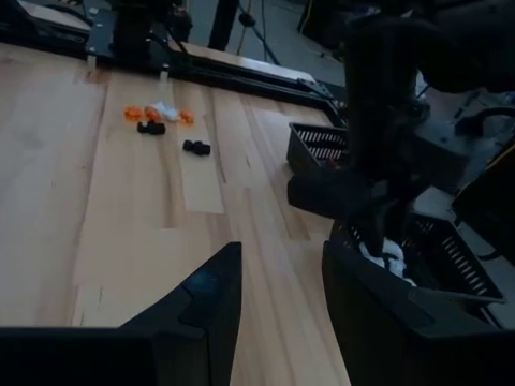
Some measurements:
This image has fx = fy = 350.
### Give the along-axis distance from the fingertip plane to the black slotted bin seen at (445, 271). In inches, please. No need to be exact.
9

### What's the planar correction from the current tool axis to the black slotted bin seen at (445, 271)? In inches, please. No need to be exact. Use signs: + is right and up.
(8, -6)

